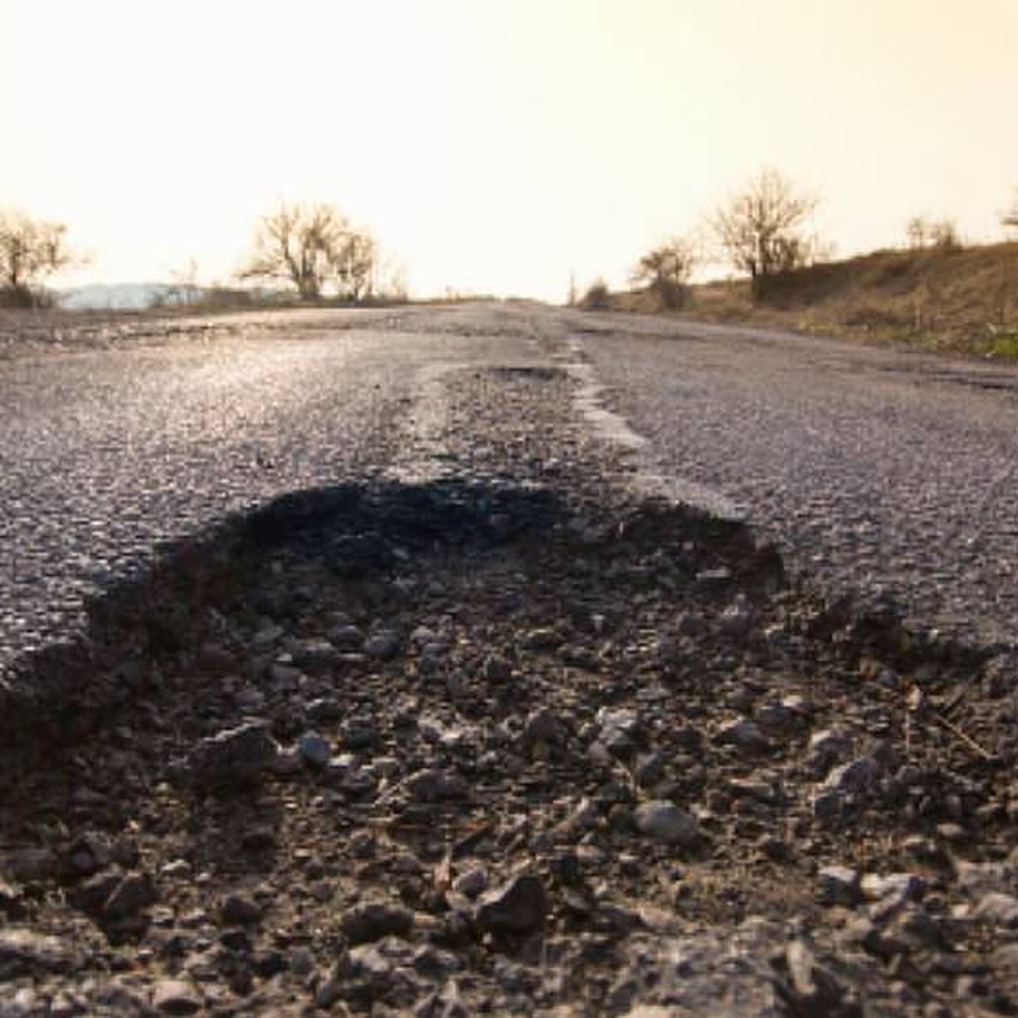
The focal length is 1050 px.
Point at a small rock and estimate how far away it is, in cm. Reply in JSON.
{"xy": [233, 755], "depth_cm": 58.5}
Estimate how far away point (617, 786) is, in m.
0.582
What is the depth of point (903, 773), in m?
0.582
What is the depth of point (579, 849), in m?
0.571
